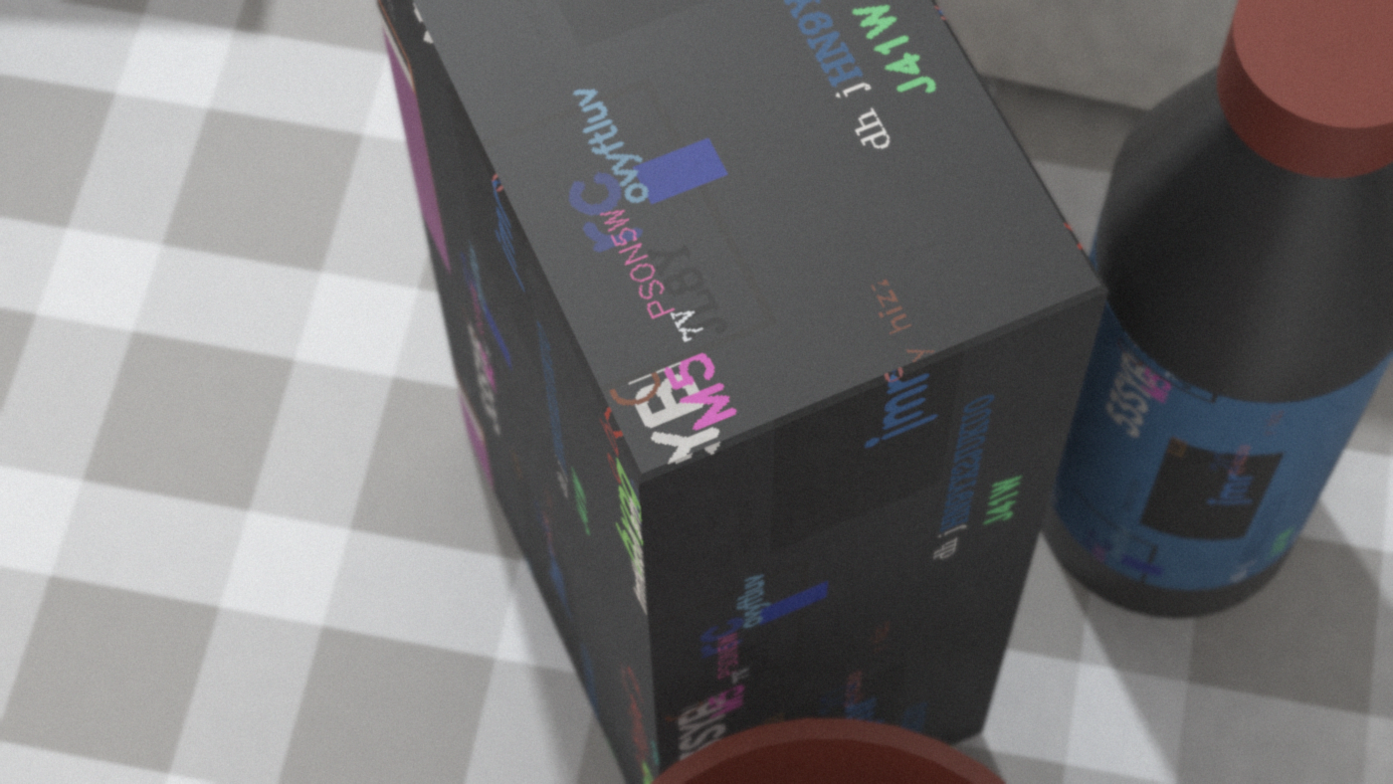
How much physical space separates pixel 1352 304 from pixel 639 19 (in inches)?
4.66

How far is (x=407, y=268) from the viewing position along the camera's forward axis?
1.671 ft

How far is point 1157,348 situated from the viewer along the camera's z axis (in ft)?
1.285

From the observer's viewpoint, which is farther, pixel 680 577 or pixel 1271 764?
pixel 1271 764

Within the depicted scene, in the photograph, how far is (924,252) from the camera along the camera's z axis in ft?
1.033

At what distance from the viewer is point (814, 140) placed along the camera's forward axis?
1.058ft

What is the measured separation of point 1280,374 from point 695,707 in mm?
102

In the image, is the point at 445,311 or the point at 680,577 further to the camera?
the point at 445,311

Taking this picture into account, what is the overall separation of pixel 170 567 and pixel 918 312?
217 millimetres

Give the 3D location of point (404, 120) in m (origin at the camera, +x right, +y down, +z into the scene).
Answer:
(-0.045, -0.042, 0.388)

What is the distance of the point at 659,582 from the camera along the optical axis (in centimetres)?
33.2

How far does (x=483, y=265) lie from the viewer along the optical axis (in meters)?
0.364

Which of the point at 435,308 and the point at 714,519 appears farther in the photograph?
the point at 435,308

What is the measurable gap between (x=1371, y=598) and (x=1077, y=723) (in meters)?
0.062

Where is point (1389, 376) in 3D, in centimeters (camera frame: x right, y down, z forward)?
(13.6, -0.3, 49.7)

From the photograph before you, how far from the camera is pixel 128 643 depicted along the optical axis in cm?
47.4

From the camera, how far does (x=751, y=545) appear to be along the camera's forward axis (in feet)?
1.098
